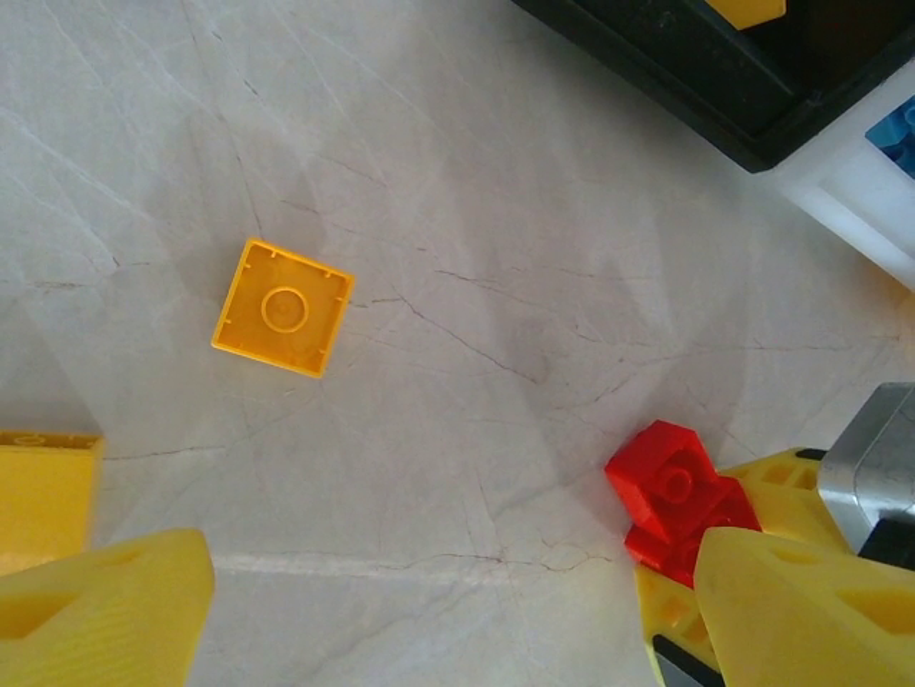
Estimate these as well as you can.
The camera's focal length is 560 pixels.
what's the x/y/z offset of the yellow tile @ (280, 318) from the fingertips in cm? camera axes: x right, y down, z forward
=> (-4.8, -4.3, 6.5)
